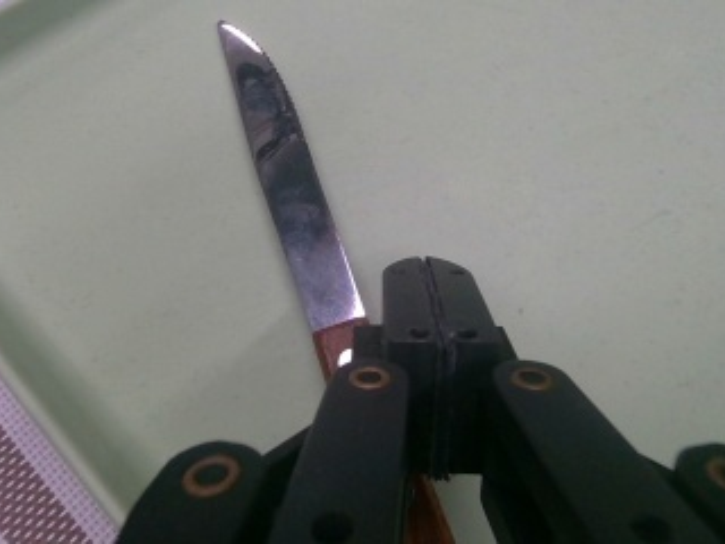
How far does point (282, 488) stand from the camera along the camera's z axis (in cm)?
6.0

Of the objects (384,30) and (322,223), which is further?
(384,30)

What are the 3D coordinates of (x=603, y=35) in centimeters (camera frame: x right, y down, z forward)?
(7.9, -7.8, 15.8)

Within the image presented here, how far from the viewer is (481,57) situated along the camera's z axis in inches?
6.04

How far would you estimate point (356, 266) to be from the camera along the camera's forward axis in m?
0.125

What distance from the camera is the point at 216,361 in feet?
0.379

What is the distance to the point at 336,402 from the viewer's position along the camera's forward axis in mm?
65

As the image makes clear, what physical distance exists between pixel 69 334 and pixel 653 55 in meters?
0.187

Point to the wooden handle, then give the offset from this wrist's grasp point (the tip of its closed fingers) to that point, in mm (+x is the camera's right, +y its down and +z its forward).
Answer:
(331,343), offset (-18, 8, -9)

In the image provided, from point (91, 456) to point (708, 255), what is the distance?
0.154 metres

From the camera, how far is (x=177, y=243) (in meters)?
0.127

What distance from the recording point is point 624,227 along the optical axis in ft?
0.429

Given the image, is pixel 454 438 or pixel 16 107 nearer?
pixel 454 438

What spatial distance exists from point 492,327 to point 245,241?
73 millimetres

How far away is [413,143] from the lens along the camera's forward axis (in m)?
0.140

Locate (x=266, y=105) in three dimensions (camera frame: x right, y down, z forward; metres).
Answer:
(-0.028, -0.048, 0.143)

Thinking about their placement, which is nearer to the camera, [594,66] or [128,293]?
[128,293]

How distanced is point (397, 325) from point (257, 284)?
5.4 cm
